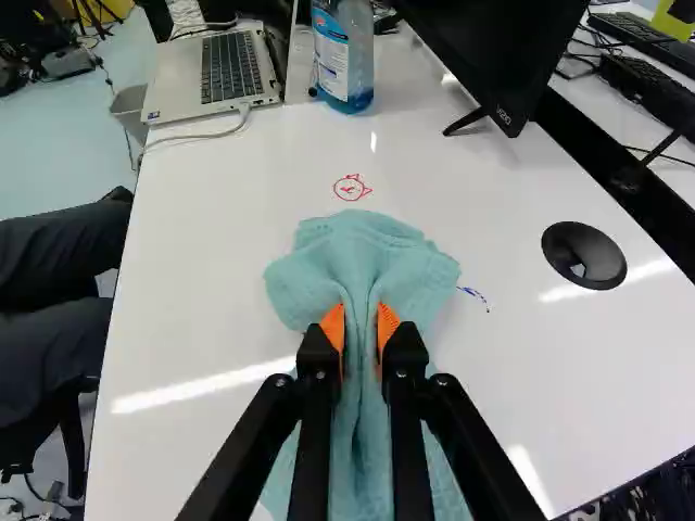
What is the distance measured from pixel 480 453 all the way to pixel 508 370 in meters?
0.17

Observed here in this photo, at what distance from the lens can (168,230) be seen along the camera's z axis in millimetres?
309

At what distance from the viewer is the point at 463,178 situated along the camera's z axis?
1.144 feet

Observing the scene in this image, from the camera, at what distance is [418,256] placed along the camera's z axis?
0.23 metres

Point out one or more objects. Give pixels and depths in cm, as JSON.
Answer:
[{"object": "white table", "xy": [216, 271], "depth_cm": 28.1}, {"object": "towel", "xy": [375, 255], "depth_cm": 22.0}, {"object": "red doodle", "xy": [352, 189], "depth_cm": 34.0}]

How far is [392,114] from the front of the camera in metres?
0.42

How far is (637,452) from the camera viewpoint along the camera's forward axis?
0.20m

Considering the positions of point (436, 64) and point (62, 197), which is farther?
point (62, 197)

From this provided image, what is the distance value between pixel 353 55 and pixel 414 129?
0.428 feet

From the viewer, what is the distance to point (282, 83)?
447 millimetres

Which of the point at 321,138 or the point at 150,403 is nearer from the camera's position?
the point at 150,403

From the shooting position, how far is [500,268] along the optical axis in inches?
11.04

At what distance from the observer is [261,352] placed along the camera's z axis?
0.24m

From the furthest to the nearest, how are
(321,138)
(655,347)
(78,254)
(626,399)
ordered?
(78,254), (321,138), (655,347), (626,399)

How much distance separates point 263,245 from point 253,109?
0.940ft

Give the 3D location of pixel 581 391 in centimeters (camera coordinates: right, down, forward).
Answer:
(19.2, 10.4, 22.0)

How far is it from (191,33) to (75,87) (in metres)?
2.63

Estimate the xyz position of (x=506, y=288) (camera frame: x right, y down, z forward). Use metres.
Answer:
(0.154, 0.018, 0.269)
